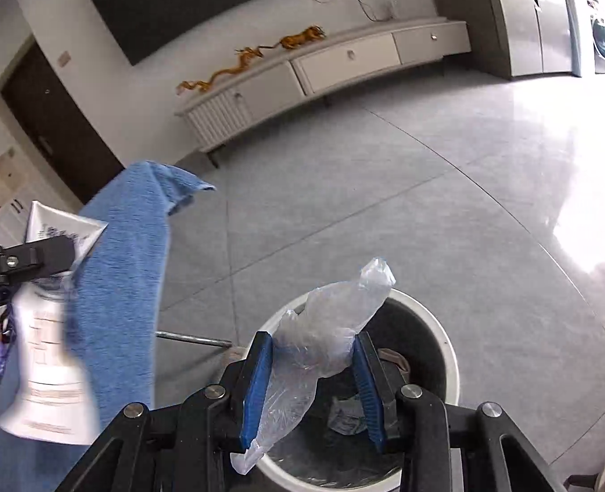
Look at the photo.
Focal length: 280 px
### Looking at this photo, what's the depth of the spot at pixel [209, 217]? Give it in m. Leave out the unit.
1.091

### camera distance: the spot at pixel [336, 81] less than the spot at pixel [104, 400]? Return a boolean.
False

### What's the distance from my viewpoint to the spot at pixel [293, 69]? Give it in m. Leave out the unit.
1.194

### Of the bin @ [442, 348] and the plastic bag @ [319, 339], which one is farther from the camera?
bin

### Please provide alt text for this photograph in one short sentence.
A robotic gripper holds a crumpled clear plastic bag over a round bin on a grey tiled floor.

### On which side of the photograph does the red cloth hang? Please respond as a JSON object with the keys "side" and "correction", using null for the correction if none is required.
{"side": "left", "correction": "The cloth is blue, not red."}

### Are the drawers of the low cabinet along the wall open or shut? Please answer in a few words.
They are shut.

